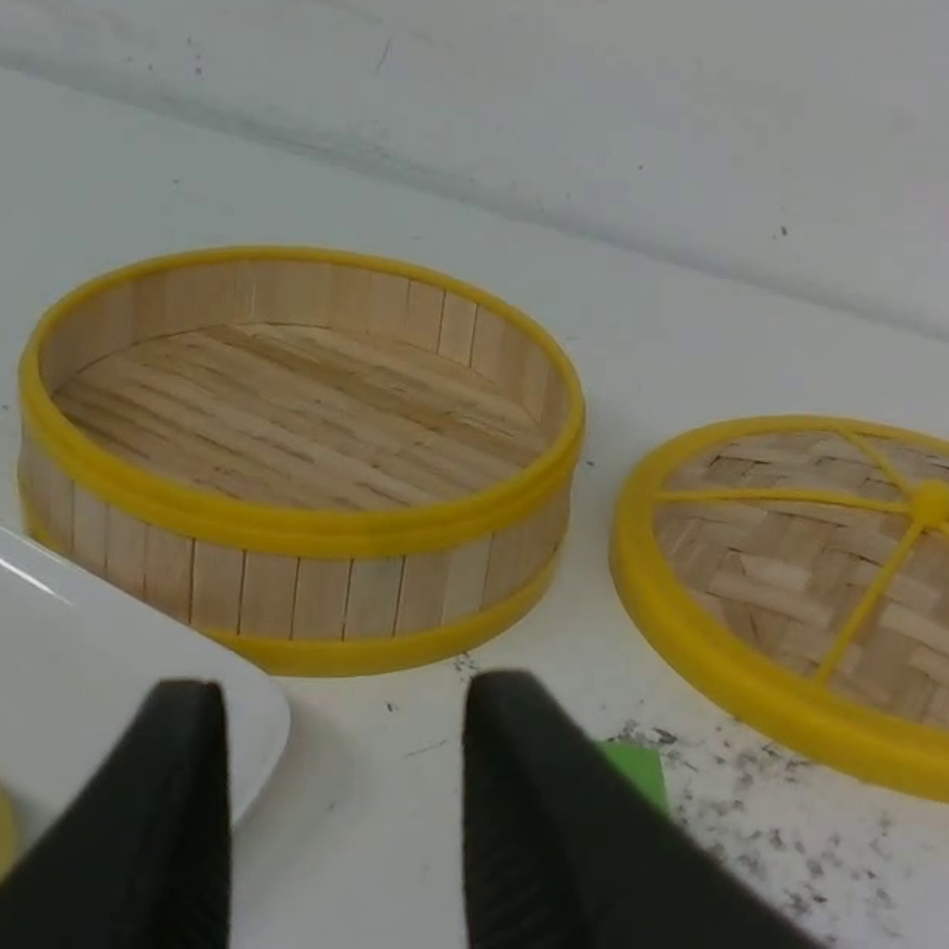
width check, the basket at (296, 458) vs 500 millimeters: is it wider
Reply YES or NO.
NO
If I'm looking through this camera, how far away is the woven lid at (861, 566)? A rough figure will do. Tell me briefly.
It's about 514 millimeters away.
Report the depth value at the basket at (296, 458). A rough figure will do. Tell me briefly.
Its depth is about 561 millimeters.
